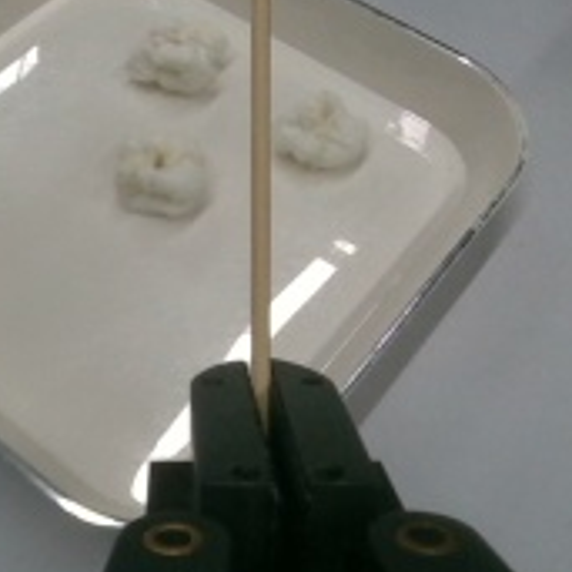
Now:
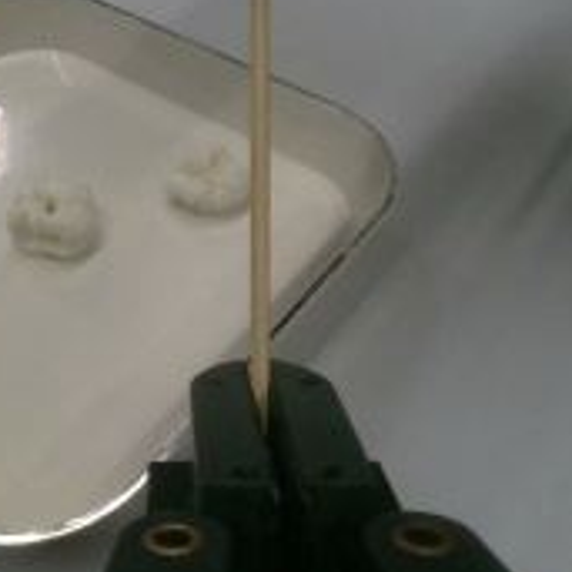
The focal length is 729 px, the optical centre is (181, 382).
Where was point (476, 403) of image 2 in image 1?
out of view
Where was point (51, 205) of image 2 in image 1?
[160, 160]
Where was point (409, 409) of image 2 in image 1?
[529, 392]
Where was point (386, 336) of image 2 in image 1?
[504, 311]
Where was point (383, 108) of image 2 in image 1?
[498, 50]
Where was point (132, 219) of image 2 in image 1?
[239, 174]
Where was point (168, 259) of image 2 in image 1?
[280, 221]
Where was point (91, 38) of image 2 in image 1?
out of view
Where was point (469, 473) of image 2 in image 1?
out of view
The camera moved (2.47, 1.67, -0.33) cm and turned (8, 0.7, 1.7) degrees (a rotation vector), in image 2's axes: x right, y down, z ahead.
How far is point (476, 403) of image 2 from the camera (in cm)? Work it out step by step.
Match in image 1: out of view, so can't triangulate
Depth by eye ≈ 16.7 cm
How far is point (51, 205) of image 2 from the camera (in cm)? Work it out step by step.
Match in image 1: (160, 160)
Lens distortion: small
With the camera's turn undone = (160, 160) rotated by (-8, -0.7, -1.7) degrees = (147, 268)
Shift in x = 147 - 51 = 96 px
Pixels from centre = 147 - 181 = -34 px
Depth = (focal length * move right - pixels from centre * move ahead) / shift = (729 * 2.47 - (-34) * (-0.33)) / 96 = (1800.63 - 11.22) / 96 = 1789.41 / 96 = 18.6 cm
